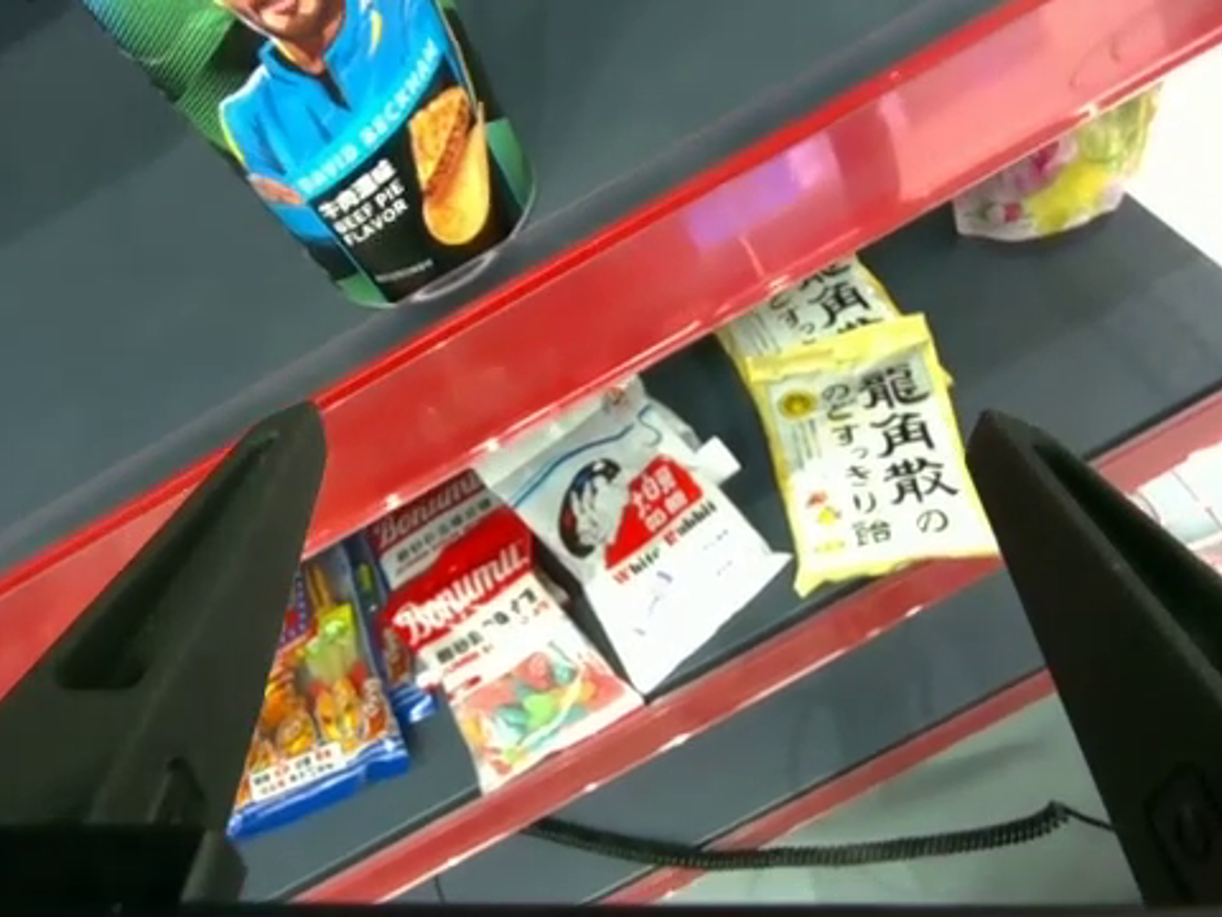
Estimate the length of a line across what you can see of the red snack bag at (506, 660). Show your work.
Actual span ≈ 16.4 cm
Opposite edges: (438, 558), (565, 748)
Span in pixels = sqrt((565 - 438)^2 + (748 - 558)^2) = 229 px
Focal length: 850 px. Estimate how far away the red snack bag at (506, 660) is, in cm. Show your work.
Distance from the camera = focal length * actual span / span in pixels = 850 * 16.4 / 229 = 60.9 cm
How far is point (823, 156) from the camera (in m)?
0.219
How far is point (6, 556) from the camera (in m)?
0.230
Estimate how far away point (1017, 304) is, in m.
0.634
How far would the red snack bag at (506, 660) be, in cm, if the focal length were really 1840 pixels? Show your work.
Distance from the camera = focal length * actual span / span in pixels = 1840 * 16.4 / 229 = 131.8 cm
